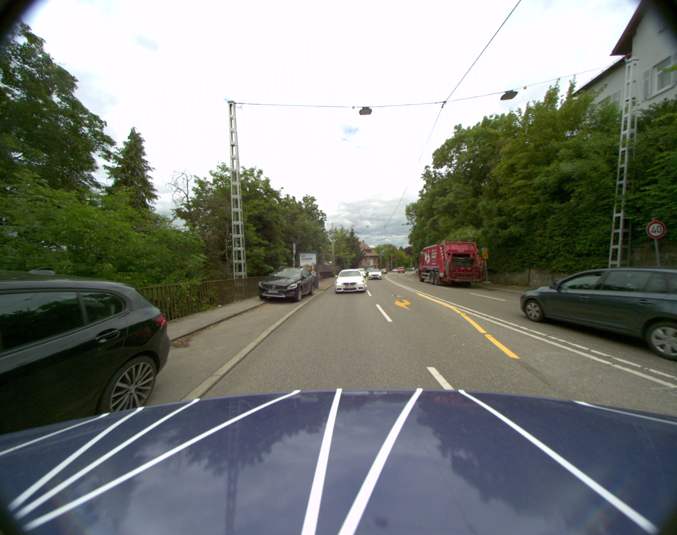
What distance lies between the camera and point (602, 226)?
10.2m

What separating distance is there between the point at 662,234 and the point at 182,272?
18.5m

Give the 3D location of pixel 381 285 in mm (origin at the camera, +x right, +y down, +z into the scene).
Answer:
(3651, 1312, 20889)

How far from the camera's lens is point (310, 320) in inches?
301

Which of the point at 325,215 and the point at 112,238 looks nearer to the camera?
the point at 112,238

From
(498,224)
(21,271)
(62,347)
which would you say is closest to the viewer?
(62,347)

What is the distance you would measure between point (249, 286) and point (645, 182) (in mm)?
16491

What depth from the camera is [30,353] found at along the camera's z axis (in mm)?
2023

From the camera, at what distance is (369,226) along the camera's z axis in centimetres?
3942

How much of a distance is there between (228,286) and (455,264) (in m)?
13.9

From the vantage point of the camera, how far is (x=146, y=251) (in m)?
8.82

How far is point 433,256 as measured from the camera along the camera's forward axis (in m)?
20.7

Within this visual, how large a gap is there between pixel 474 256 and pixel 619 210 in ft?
27.2

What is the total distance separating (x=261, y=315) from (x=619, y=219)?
14583 mm

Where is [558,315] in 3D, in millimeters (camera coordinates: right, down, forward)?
(5040, 1042, 5470)

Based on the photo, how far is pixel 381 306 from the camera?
979cm

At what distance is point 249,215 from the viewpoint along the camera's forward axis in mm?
15815

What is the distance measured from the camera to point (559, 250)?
1235cm

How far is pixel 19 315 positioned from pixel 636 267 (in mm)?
16021

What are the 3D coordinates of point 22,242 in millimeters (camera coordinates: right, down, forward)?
(-7702, -675, 5773)

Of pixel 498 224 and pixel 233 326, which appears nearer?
pixel 233 326

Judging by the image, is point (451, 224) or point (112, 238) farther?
point (451, 224)

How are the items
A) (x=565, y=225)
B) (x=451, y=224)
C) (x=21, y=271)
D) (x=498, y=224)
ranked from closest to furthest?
(x=21, y=271), (x=565, y=225), (x=498, y=224), (x=451, y=224)
